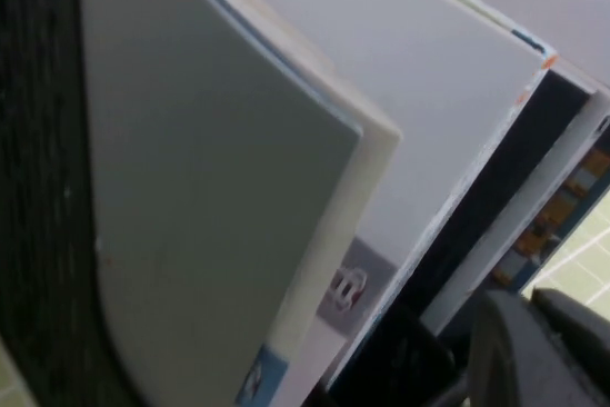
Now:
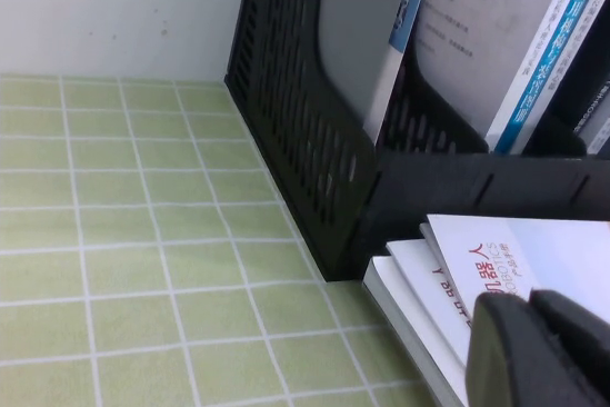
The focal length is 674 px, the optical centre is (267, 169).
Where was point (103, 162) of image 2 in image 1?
out of view
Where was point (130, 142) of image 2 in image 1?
out of view
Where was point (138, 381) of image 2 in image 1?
out of view
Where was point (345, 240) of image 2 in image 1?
out of view
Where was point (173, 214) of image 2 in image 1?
out of view
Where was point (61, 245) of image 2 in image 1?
out of view
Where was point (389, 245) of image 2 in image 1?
out of view
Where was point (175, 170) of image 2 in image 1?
out of view
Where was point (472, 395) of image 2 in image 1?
on the gripper
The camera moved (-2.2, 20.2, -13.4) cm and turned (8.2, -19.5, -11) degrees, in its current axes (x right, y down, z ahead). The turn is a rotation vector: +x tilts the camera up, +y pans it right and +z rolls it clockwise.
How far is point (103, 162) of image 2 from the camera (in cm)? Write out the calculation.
Match in image 1: out of view, so can't triangulate
Depth by eye ≈ 50.4 cm
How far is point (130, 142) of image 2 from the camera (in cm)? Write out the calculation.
Match in image 1: out of view, so can't triangulate
Depth by eye ≈ 53.4 cm
